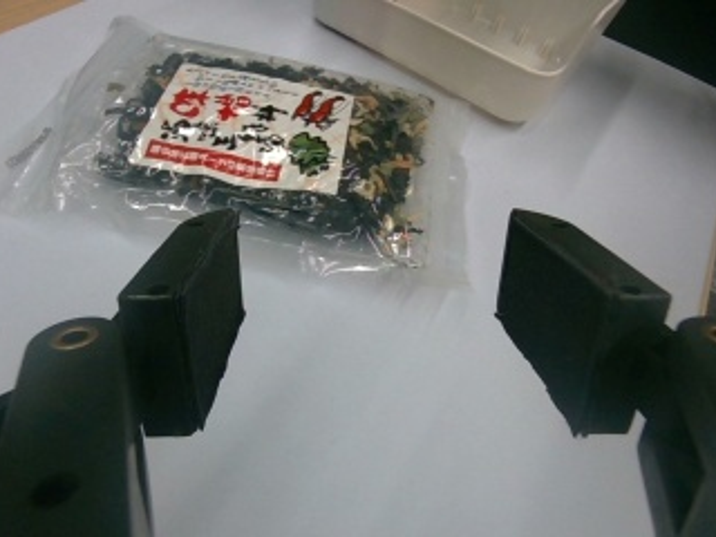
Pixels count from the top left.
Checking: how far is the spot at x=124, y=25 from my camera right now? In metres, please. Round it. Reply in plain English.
The picture puts the spot at x=124, y=25 at a depth of 0.36 m.
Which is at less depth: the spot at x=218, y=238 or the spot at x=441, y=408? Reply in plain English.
Between the spot at x=218, y=238 and the spot at x=441, y=408, the one more in the foreground is the spot at x=218, y=238.
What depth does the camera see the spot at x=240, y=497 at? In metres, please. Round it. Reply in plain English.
Looking through the camera, the spot at x=240, y=497 is about 0.20 m away.
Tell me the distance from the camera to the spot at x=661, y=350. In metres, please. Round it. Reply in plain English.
Relative to the camera, the spot at x=661, y=350 sits at a depth of 0.08 m.
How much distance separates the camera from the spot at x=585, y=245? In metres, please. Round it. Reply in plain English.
From where the picture was taken, the spot at x=585, y=245 is about 0.09 m away.
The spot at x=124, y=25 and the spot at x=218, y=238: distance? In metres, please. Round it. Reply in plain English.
From the spot at x=124, y=25 to the spot at x=218, y=238 it is 0.36 m.
